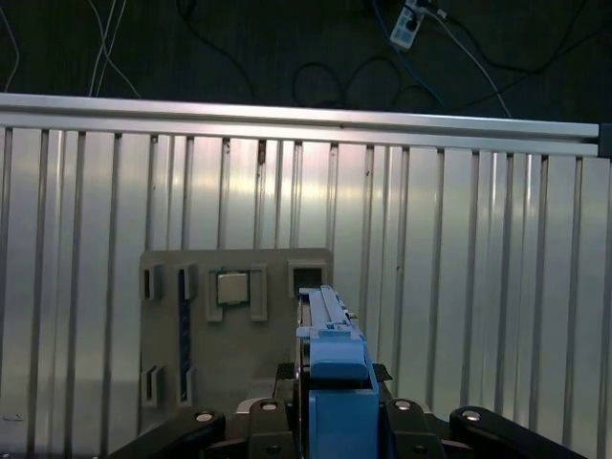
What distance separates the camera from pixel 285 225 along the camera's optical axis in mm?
419

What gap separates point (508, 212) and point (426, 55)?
40.82 inches

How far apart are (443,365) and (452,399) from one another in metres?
0.039

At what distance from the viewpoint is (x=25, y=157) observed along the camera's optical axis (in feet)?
1.355

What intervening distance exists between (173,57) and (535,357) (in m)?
1.305

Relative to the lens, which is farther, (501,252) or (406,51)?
(406,51)

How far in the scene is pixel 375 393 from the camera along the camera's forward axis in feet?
0.390

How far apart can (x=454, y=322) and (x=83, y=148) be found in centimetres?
45.8

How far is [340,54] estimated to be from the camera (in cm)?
126.1

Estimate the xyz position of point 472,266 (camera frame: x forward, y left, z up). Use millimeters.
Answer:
(424, -189, -35)

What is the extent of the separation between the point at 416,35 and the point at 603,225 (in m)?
1.071

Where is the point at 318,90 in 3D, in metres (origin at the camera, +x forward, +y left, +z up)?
(1.259, -0.048, 0.482)

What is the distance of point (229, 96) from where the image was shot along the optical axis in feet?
4.110

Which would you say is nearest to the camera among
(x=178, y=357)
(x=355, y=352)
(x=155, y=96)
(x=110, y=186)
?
(x=355, y=352)

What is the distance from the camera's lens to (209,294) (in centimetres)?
40.0

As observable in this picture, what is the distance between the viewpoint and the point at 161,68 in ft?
4.106

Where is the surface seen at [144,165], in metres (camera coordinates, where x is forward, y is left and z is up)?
(0.417, 0.176, 0.076)

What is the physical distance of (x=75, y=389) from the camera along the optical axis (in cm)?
41.3

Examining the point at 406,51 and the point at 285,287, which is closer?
the point at 285,287

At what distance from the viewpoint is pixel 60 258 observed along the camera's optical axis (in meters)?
0.414

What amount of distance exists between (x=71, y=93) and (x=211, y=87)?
1.546 feet

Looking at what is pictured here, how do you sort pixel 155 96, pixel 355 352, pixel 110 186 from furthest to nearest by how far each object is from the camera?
pixel 155 96 → pixel 110 186 → pixel 355 352

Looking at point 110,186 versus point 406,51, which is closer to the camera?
point 110,186
